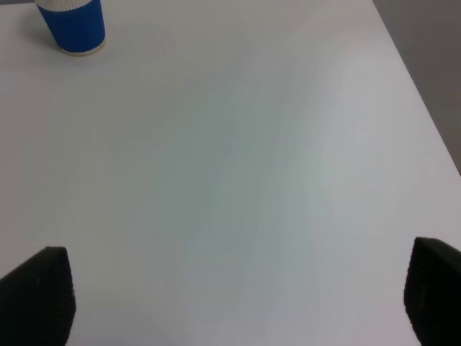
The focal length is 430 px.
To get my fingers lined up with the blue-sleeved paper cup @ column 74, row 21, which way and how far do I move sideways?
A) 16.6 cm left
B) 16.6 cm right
A

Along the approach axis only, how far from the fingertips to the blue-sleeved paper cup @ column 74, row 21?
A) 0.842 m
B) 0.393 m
B

